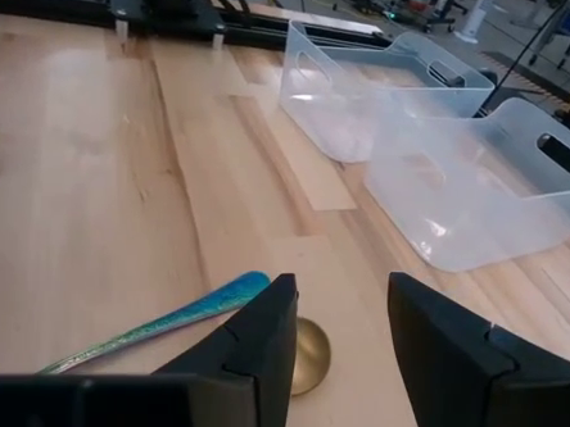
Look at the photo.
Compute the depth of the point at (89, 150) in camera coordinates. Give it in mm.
approx. 317 mm
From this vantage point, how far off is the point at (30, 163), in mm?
approx. 292 mm
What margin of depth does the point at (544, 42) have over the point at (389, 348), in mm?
approx. 3390 mm
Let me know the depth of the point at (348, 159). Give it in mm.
approx. 390 mm
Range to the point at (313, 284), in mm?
approx. 273 mm
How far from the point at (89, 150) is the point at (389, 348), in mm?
approx. 254 mm
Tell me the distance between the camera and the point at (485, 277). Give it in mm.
approx. 320 mm
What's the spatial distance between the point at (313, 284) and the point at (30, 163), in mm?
approx. 209 mm
